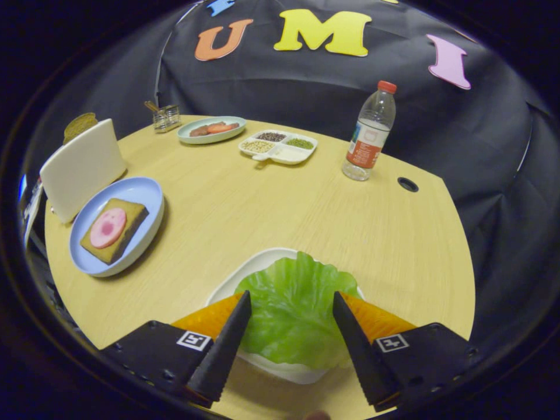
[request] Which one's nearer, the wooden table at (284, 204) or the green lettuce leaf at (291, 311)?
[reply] The green lettuce leaf is the nearer one.
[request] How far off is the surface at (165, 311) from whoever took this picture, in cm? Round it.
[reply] Looks like 14cm.
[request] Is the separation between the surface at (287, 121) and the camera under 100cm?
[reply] yes
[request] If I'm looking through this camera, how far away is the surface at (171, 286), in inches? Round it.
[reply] It's roughly 7in from the lens.
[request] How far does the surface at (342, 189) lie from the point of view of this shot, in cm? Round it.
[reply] Roughly 32cm from the viewpoint.
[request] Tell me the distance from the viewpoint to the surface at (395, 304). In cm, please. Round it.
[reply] 16cm.
